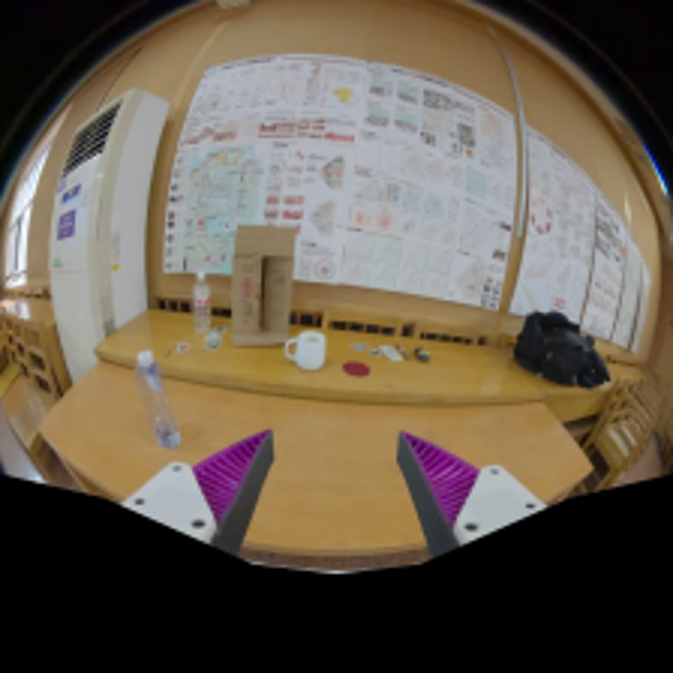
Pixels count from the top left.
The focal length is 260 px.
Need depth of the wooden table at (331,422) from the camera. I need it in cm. Its depth is about 67.3 centimeters.
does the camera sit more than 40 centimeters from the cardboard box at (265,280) Yes.
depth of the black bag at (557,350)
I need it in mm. Somewhere near 862 millimeters.
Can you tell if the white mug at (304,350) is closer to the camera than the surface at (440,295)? Yes.
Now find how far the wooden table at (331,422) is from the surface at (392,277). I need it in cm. Around 69.3 centimeters.
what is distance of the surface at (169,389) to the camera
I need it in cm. Roughly 65.9 centimeters.
